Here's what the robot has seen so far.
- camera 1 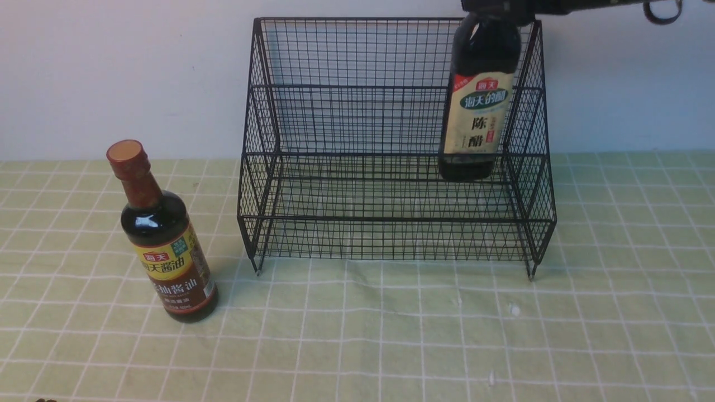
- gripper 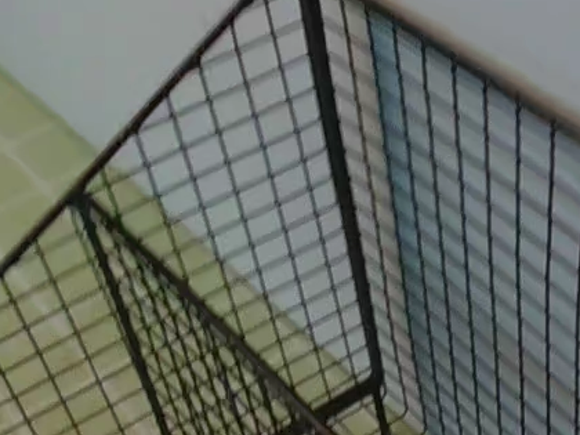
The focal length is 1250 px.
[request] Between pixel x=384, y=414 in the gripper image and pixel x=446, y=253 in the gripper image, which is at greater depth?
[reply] pixel x=384, y=414 in the gripper image
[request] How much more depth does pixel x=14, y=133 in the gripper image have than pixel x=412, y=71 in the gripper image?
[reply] about 39.1 cm
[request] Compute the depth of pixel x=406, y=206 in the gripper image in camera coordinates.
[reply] about 43.8 cm
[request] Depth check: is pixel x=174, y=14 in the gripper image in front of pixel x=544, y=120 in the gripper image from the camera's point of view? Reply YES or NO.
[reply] NO
